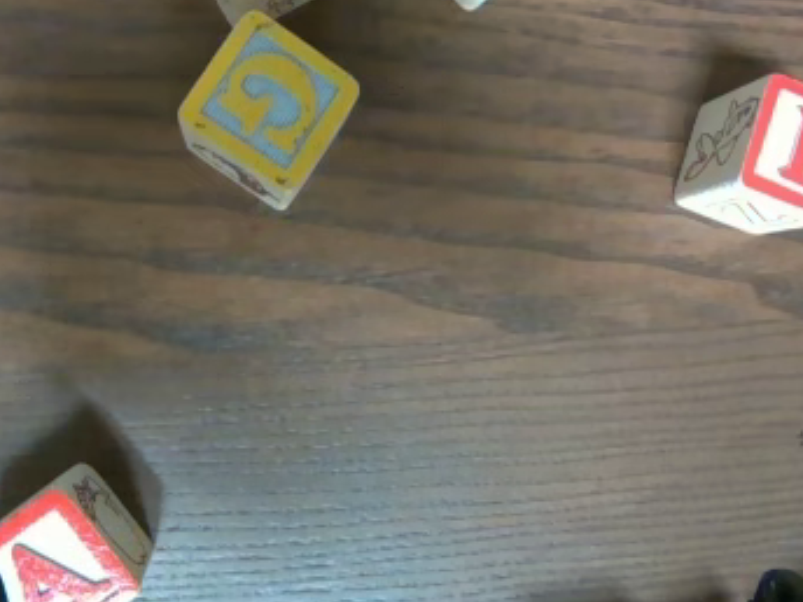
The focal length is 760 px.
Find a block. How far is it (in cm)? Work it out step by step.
Position in the image: (269, 101)
Endpoints: (208, 70), (325, 150)
Size in the image = √((325 − 208)² + (150 − 70)²) = 142 px
Physical size ≈ 3.0 cm
Distance = focal length × physical size ÷ size in the image = 760 × 3.0 ÷ 142 = 16.1 cm
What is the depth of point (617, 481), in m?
0.216
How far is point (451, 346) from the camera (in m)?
0.206
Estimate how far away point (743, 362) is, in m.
0.222
